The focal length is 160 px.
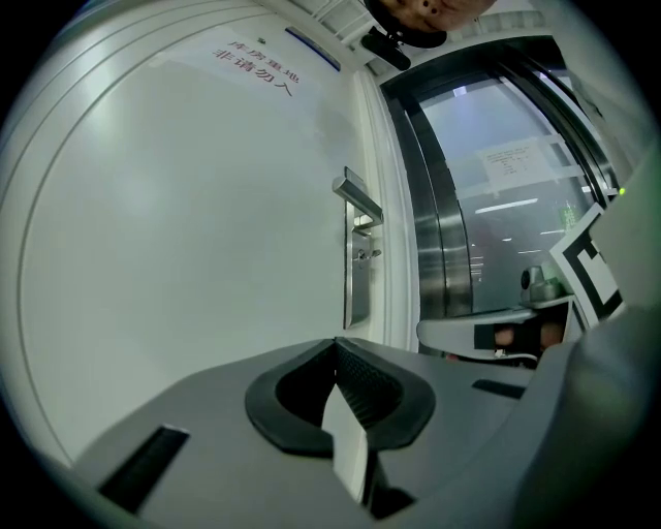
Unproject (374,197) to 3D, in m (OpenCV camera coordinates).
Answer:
(0.105, -0.161, 0.356)

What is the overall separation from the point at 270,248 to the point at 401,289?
0.300 meters

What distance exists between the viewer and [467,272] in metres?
0.502

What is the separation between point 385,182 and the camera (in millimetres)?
376

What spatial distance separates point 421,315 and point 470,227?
0.414 metres

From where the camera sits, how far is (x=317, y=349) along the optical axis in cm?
9.0

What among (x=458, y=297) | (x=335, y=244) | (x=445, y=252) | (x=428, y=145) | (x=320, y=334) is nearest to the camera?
(x=320, y=334)

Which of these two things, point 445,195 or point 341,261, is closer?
point 341,261

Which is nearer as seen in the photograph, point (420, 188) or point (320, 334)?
point (320, 334)

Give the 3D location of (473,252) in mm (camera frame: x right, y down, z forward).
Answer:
(566, -45, 493)

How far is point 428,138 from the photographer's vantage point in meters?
0.638

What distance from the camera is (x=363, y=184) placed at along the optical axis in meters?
0.347

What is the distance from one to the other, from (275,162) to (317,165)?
0.285 ft

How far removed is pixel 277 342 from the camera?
0.174m

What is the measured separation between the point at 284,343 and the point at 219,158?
0.238m

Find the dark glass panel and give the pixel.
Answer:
[495,207]

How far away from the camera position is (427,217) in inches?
21.67

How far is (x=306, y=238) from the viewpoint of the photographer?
0.223 metres
